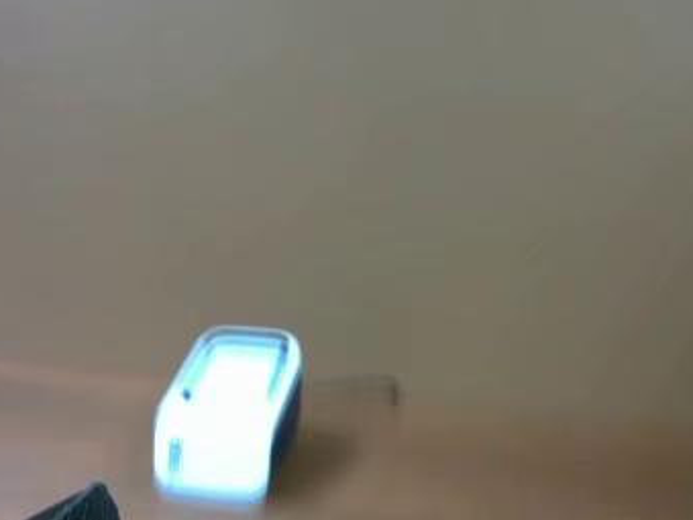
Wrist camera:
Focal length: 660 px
**Question:** Taking 200 centimetres as the threshold, is the spot at pixel (x=141, y=337) beyond it from the camera?
A: No B: Yes
**Answer:** A

**Question:** Which is closer: the spot at pixel (x=141, y=302), the spot at pixel (x=634, y=453)?
A: the spot at pixel (x=141, y=302) B: the spot at pixel (x=634, y=453)
**Answer:** B

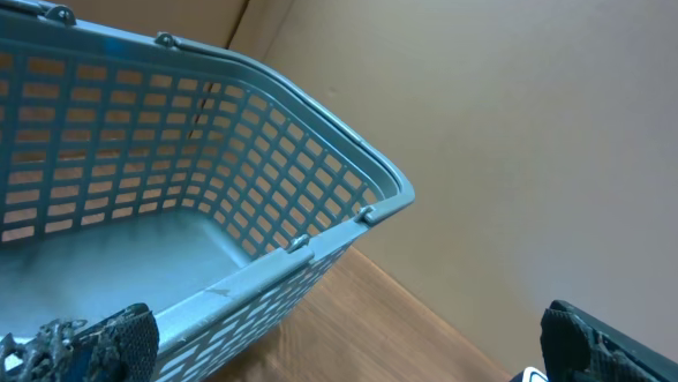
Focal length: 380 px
**Question:** Taking 70 centimetres as the threshold, is the spot at pixel (x=166, y=187) beyond it from the camera?
A: No B: Yes
**Answer:** A

**Question:** Which is closer: the spot at pixel (x=144, y=39), the spot at pixel (x=586, y=37)?
A: the spot at pixel (x=586, y=37) B: the spot at pixel (x=144, y=39)
**Answer:** B

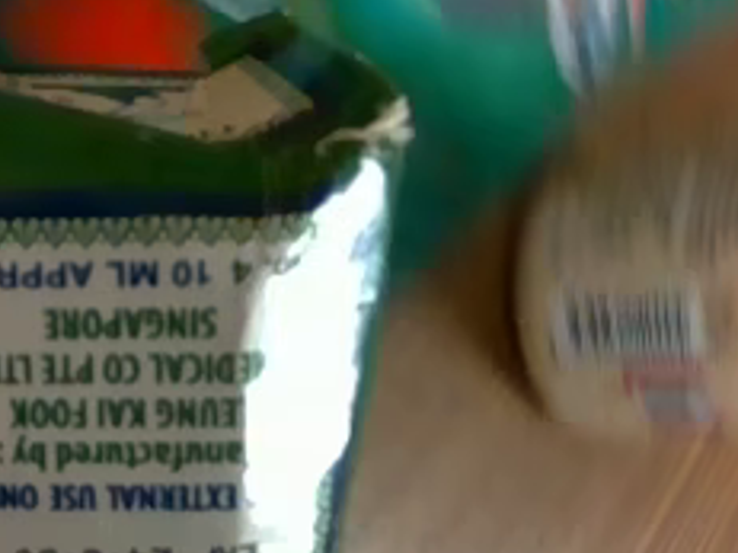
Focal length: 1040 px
**Question:** Taking 20 centimetres as the threshold, is the spot at pixel (x=531, y=458) beyond it from the camera?
A: No B: Yes
**Answer:** B

**Question:** Which is closer: the spot at pixel (x=145, y=36), the spot at pixel (x=599, y=257)?
A: the spot at pixel (x=145, y=36) B: the spot at pixel (x=599, y=257)
**Answer:** A

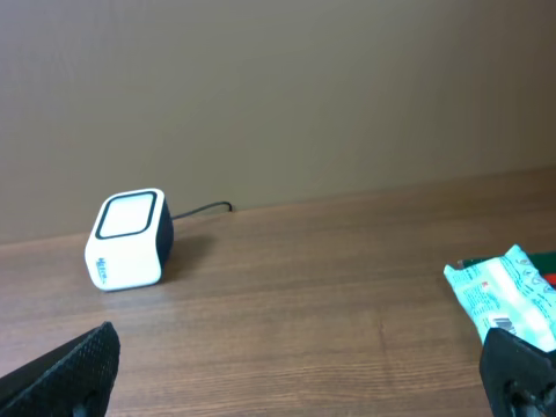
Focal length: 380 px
**Question:** Taking 70 centimetres as the threshold, is the spot at pixel (x=153, y=346) beyond it from the camera?
A: Yes B: No
**Answer:** B

**Question:** Which is closer: the spot at pixel (x=226, y=298), the spot at pixel (x=277, y=333)?
A: the spot at pixel (x=226, y=298) B: the spot at pixel (x=277, y=333)
**Answer:** B

